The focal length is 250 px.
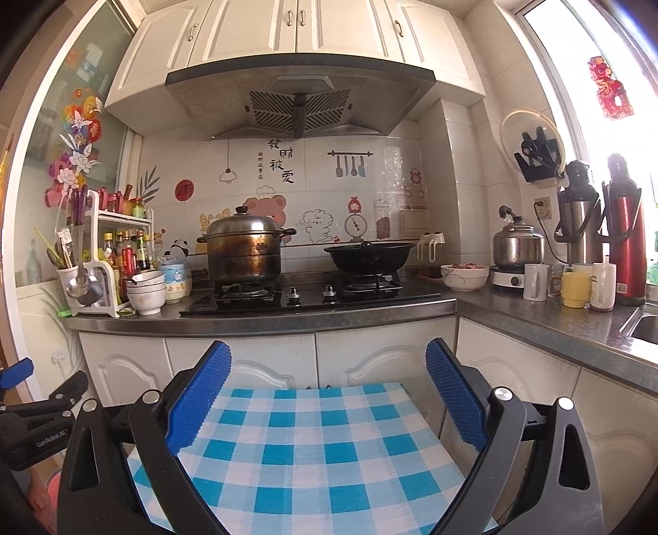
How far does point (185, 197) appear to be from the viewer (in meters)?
1.03

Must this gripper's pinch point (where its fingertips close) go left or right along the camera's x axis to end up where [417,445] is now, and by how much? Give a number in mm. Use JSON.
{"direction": "right", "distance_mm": 164}

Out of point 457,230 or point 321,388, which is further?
point 457,230

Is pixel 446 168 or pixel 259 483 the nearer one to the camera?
pixel 259 483

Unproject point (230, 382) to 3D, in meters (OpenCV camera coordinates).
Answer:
(-0.271, 0.297, 0.601)

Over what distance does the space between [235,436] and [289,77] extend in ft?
3.21

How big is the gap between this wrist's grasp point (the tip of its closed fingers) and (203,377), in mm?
68

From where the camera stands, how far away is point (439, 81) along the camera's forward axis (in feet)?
2.45

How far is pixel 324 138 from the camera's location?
1.09m

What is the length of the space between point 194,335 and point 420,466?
0.58 metres

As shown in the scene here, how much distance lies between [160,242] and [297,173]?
74.6cm

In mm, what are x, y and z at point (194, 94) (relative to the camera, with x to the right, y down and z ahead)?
(-470, -615, 619)

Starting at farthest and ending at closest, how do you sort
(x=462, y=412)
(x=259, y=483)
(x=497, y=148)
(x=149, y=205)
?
(x=149, y=205), (x=497, y=148), (x=259, y=483), (x=462, y=412)

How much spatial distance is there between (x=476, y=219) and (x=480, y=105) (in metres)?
0.57

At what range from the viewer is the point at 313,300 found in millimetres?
703

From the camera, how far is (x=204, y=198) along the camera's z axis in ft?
3.42

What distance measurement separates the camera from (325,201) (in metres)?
1.12

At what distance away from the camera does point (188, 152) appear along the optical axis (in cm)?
100.2

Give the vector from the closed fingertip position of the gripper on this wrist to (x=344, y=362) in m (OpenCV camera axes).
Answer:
(0.034, 0.202, 0.511)

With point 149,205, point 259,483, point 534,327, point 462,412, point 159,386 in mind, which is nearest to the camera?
point 462,412

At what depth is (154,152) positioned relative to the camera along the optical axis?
0.97 metres

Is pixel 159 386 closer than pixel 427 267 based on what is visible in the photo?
Yes

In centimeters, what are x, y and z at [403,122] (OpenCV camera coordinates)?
(38.5, -79.7, 113.8)

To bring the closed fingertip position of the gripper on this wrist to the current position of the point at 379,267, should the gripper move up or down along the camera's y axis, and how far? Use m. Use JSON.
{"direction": "up", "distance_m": 0.053}

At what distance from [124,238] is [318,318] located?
73.6 centimetres

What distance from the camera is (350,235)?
1.15m

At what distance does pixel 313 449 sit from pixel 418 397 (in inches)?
16.88
